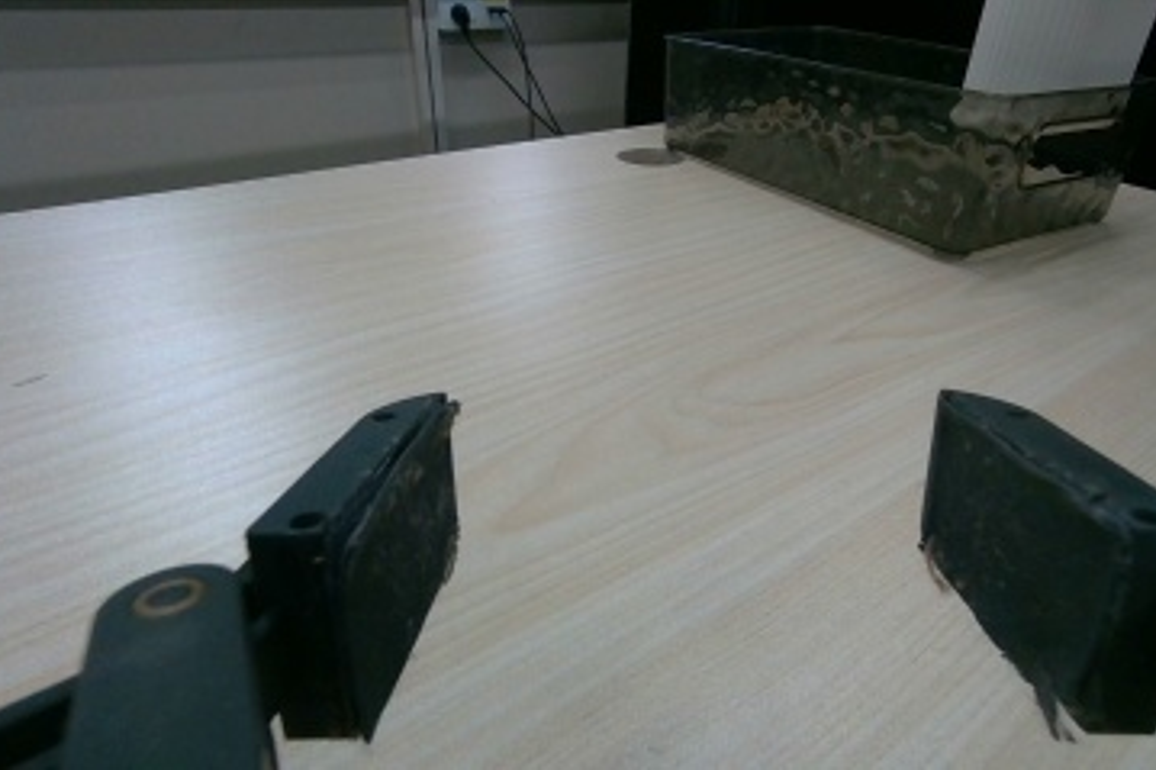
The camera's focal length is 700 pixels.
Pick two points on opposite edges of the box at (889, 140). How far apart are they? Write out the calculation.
True span ≈ 27.9 cm
Endpoints: (666, 103), (1117, 178)
Span in the image = sqrt((1117 - 666)^2 + (178 - 103)^2) = 457 px
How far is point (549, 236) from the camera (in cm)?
36.4
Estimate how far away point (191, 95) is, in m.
1.25
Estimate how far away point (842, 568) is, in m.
0.18
